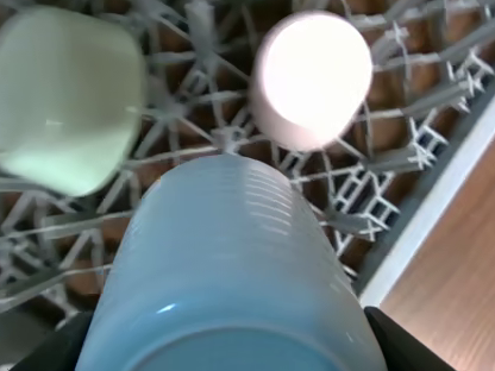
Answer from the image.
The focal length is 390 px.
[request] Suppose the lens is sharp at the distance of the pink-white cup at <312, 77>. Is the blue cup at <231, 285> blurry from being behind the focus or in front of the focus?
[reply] In front of the focus.
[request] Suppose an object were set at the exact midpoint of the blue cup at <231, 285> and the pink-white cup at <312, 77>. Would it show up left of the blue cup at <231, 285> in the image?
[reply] No.
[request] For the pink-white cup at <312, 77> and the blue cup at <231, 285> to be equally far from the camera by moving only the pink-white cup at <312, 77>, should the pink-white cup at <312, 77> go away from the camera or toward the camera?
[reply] Toward the camera.
